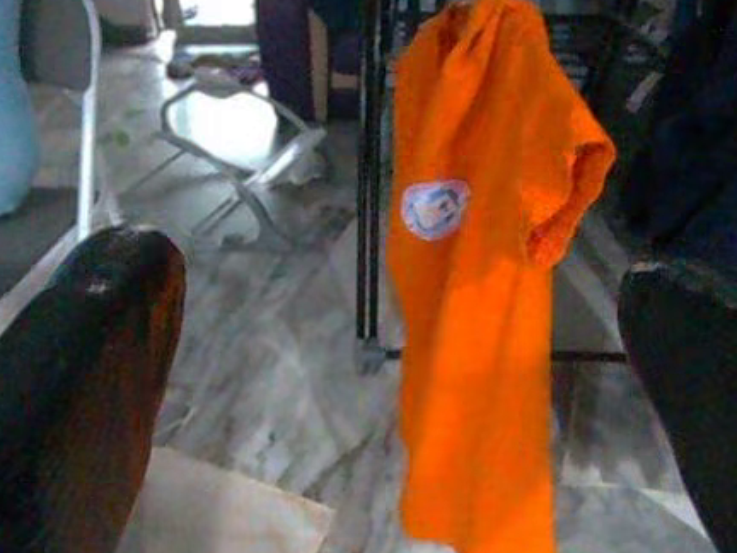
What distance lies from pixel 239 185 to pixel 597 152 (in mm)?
1070

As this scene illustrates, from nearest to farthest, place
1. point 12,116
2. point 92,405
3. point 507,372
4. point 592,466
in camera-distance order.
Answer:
point 92,405 < point 507,372 < point 12,116 < point 592,466

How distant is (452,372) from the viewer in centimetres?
68.7

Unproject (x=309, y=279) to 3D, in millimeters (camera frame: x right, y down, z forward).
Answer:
(-125, 3, 1487)

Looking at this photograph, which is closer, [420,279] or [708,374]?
[708,374]

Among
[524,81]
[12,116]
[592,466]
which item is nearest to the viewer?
[524,81]

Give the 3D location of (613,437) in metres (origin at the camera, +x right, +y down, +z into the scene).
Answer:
(0.402, 0.263, 1.159)

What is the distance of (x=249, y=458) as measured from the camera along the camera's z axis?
1.089m

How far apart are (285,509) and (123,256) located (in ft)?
3.267

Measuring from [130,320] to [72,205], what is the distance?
37.56 inches

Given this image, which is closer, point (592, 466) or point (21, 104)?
point (21, 104)

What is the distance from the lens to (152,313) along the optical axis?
85mm

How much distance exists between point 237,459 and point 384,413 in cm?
25.1

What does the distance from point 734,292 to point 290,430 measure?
1.098 meters

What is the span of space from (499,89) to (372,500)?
0.681 metres

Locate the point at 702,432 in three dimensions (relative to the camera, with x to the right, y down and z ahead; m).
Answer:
(0.040, 0.019, 0.085)

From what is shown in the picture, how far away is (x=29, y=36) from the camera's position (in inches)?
35.10

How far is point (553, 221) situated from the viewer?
52.8cm

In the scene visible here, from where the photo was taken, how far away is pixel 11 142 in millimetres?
874

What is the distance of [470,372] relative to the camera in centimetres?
68.0

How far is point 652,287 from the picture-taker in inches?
3.69

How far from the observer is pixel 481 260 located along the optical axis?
624 mm
